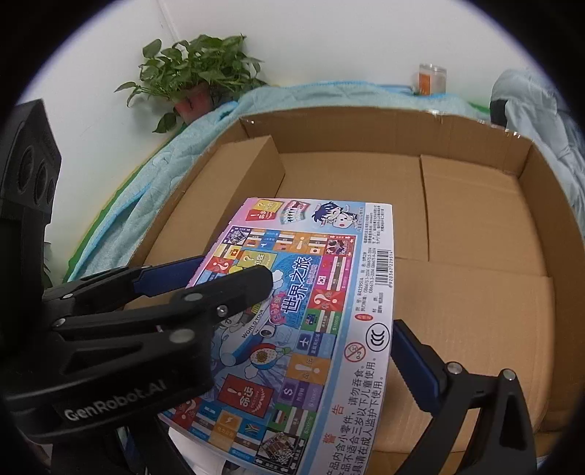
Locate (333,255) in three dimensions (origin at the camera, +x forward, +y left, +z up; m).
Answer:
(0.138, -0.024, -0.003)

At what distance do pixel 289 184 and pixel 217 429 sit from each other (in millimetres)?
280

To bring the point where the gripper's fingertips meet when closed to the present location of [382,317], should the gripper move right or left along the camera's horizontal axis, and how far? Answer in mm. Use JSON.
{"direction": "right", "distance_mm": 43}

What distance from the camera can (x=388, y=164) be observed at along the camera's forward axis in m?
0.27

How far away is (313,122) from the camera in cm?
28.7

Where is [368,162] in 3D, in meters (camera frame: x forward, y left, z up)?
(0.285, -0.101, 0.124)

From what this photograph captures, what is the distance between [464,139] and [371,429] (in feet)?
1.11

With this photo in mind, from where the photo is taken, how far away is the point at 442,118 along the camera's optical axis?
0.21m

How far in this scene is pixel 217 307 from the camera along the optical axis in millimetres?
78

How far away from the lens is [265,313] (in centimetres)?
12.1

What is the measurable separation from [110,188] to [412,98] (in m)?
0.96

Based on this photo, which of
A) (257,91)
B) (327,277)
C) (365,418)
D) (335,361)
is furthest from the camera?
(257,91)

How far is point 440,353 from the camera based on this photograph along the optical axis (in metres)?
0.14

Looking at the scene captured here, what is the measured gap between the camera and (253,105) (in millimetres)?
528

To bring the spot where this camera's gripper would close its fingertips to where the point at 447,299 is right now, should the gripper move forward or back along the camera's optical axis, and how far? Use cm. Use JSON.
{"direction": "forward", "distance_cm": 3.3}

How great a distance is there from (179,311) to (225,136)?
0.996 feet

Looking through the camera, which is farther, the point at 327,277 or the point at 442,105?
the point at 442,105

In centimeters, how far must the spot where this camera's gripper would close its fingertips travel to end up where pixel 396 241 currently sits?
13.4

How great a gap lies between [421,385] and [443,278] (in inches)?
5.27

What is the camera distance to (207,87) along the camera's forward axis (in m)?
0.56

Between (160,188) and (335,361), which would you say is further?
(160,188)

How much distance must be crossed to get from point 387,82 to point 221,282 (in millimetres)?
781

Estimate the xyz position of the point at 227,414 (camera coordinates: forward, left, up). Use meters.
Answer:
(0.088, 0.034, -0.083)

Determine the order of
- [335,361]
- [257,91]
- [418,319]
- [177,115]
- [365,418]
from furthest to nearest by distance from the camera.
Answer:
[177,115]
[257,91]
[418,319]
[335,361]
[365,418]

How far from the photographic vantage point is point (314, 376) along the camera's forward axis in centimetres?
9.4

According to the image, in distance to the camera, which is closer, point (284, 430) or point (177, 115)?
point (284, 430)

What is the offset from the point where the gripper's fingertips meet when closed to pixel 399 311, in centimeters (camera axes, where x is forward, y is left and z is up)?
(4.1, -8.7, -1.4)
